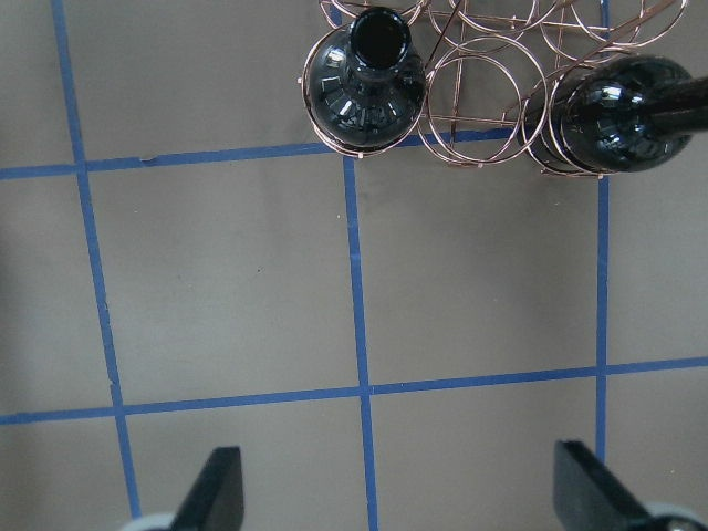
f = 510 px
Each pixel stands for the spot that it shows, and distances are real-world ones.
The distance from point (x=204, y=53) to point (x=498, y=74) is 26.4cm.
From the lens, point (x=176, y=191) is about 47.2cm away.
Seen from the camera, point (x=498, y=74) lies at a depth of 46.1cm.
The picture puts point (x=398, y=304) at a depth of 49.7cm.
